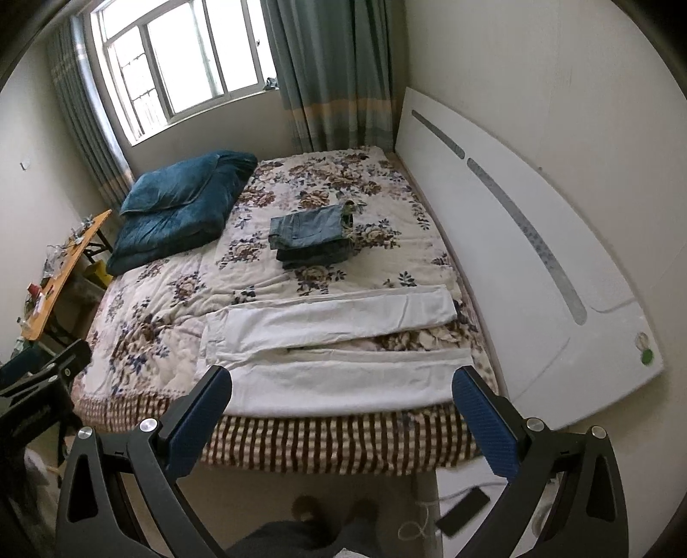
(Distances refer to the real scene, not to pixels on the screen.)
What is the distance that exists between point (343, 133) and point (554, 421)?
1.895m

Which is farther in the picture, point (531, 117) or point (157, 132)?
point (157, 132)

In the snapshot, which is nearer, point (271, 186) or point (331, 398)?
point (331, 398)

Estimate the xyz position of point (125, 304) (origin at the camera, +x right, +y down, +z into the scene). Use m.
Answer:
(-1.000, 0.068, 0.939)

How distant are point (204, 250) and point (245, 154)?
2.414 feet

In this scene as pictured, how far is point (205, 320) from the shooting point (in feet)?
2.789

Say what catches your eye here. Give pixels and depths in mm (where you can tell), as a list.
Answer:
- white headboard [515, 240]: 659 mm
- phone [461, 510]
- pillow [179, 201]: 1153 mm

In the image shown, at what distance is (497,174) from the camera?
2.339 feet

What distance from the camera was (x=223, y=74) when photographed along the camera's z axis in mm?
1302

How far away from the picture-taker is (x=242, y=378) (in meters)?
0.701

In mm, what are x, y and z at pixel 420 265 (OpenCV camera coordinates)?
(289, -86, 953)

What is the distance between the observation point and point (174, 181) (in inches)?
46.60

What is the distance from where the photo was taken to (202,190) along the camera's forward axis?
3.877 ft

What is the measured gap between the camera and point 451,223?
1.056 metres

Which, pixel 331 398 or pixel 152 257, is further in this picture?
pixel 152 257

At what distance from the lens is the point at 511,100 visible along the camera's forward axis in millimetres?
577

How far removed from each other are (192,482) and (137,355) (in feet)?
2.095

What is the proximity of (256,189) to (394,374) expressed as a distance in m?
1.241
